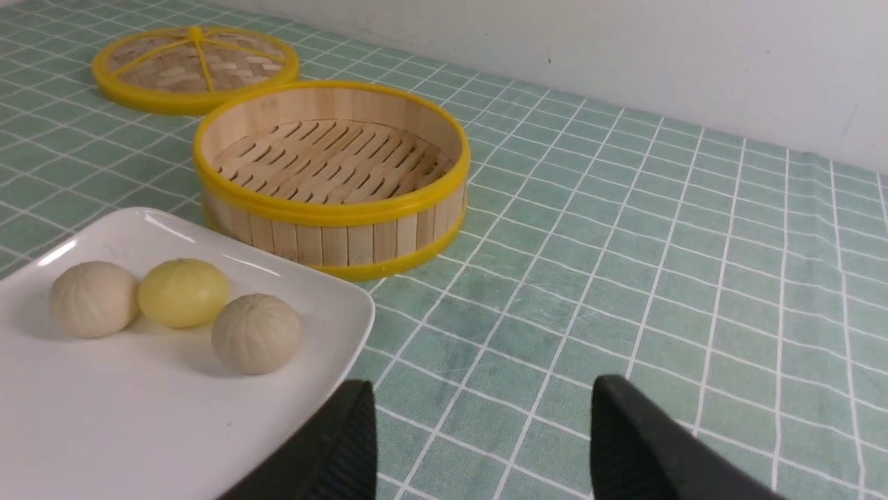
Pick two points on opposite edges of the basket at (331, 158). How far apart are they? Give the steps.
Physical span ≈ 20.0 cm
Edges: (197, 169), (465, 189)
Span in pixels = √((465 − 197)² + (189 − 169)²) = 269 px
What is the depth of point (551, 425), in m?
0.39
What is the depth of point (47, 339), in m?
0.40
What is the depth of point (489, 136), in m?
0.68
